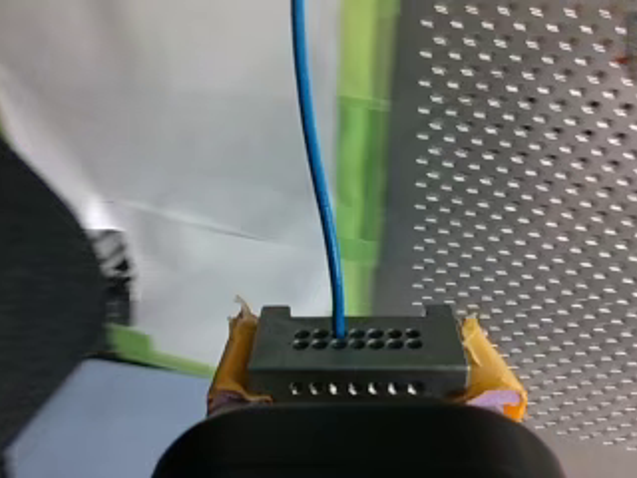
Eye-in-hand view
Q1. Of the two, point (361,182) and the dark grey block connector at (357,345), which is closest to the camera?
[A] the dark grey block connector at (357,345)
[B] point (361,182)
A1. [A]

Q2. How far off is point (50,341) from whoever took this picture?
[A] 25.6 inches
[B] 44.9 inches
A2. [A]

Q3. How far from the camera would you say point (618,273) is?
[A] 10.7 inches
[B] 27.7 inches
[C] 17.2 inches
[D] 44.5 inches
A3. [C]

